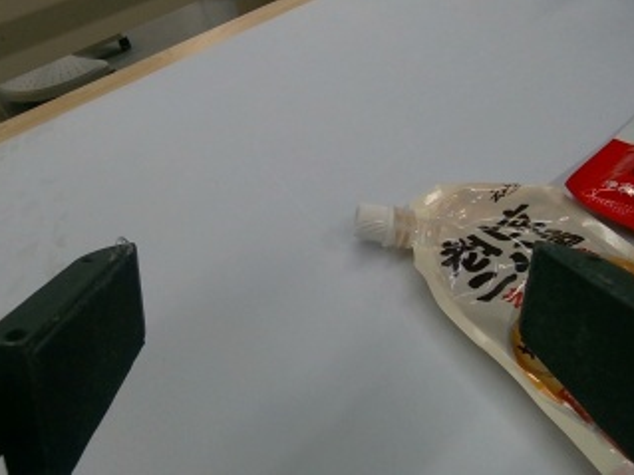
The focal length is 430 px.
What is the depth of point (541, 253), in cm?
8.8
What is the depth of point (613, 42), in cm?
30.7
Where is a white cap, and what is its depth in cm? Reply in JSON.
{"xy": [376, 215], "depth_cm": 20.2}
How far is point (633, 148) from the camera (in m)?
0.224
